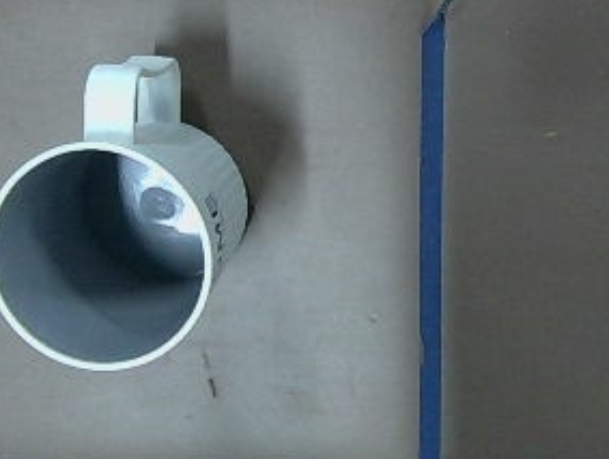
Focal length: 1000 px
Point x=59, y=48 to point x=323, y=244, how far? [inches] My estimate is 5.7 inches.
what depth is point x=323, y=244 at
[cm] 45.3 centimeters from the camera.
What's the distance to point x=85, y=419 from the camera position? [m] I'd estimate 0.487 meters.
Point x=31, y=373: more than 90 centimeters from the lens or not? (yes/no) no
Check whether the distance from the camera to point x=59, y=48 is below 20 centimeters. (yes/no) no
